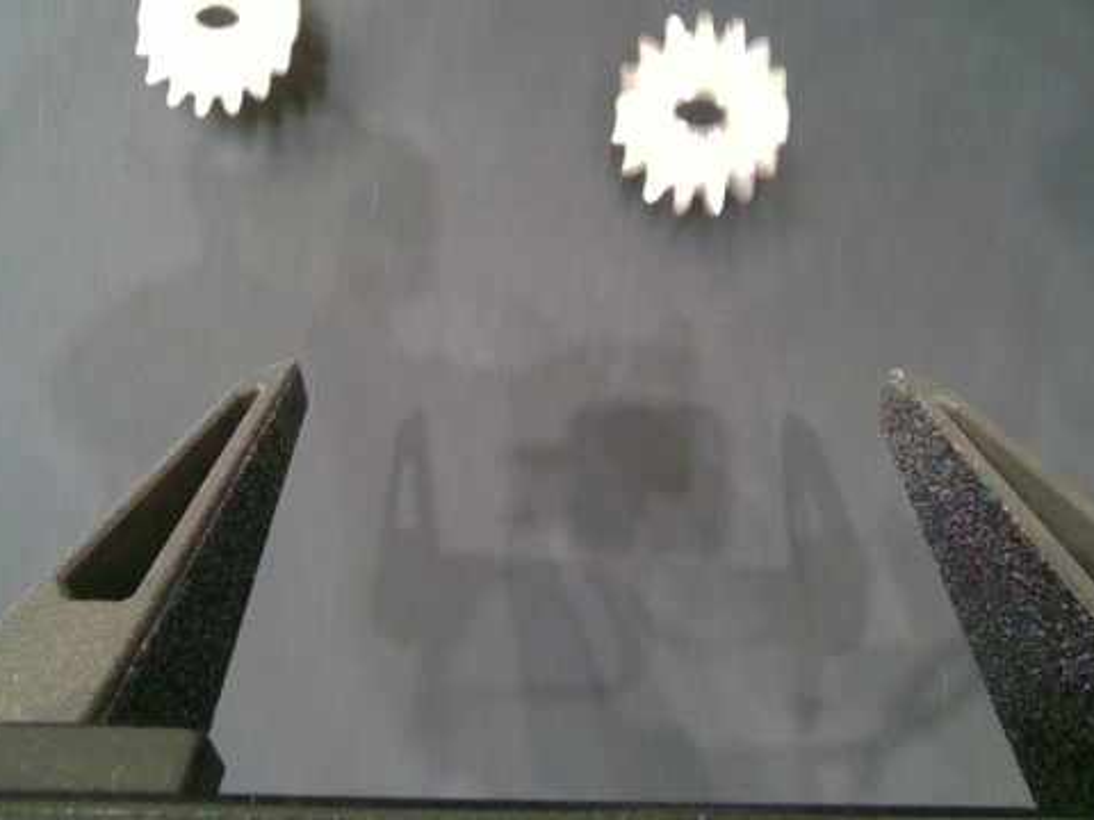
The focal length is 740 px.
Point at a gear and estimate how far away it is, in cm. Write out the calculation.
Location: (700, 133)
Endpoints: (616, 102), (788, 125)
Size in the image = sqrt((788 - 616)^2 + (125 - 102)^2) = 174 px
Physical size: about 4.3 cm
Depth = focal length * physical size / size in the image = 740 * 4.3 / 174 = 18.3 cm
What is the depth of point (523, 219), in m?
0.208
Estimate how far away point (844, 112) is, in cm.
20.6
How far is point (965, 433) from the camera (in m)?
0.107
